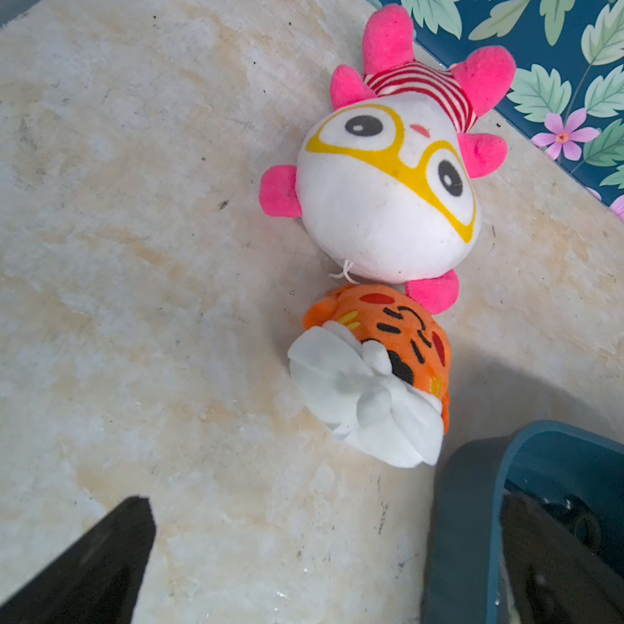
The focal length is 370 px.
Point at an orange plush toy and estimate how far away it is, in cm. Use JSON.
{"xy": [369, 357], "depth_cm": 18.0}
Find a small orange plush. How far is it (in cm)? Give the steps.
Pixel: (380, 314)
Edges: (329, 292), (448, 380)
Size in pixels = sqrt((448 - 329)^2 + (380 - 292)^2) = 148 px
True size: about 8.6 cm
Distance = focal length * true size / size in pixels = 370 * 8.6 / 148 = 21.5 cm
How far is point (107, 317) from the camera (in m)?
0.20
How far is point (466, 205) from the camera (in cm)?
22.0
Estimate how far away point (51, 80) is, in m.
0.23
